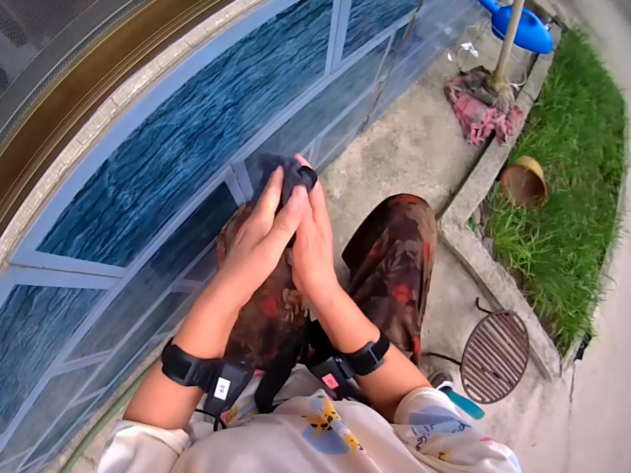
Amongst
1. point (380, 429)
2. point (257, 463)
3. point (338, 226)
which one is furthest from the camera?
point (338, 226)

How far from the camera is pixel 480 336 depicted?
0.70 m

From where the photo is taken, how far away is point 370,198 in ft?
3.12

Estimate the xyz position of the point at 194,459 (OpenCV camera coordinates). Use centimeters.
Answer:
(-10.4, 20.7, 22.8)

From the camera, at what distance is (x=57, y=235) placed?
0.617ft

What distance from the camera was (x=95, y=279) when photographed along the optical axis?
287 mm

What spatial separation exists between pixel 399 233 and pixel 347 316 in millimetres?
178

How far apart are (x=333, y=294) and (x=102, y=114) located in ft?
0.90

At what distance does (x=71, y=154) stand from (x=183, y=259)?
1.091 ft

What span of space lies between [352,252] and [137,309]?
426 millimetres

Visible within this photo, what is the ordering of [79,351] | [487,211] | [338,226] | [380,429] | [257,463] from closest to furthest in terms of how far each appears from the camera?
[257,463] < [380,429] < [79,351] < [338,226] < [487,211]

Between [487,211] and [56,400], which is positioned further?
[487,211]

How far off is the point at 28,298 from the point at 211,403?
0.691ft

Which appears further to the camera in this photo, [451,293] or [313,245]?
[451,293]

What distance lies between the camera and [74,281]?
0.815 feet

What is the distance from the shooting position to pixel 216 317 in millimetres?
279

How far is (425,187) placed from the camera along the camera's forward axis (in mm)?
964

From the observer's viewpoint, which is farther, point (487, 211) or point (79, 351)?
point (487, 211)

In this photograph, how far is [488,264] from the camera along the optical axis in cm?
88.4

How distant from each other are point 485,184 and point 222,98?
0.91 meters

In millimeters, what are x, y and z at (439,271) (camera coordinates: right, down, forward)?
(389, 99, 942)

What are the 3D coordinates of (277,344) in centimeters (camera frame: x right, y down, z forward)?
(-5.6, 16.7, 47.6)

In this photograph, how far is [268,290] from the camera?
0.47m
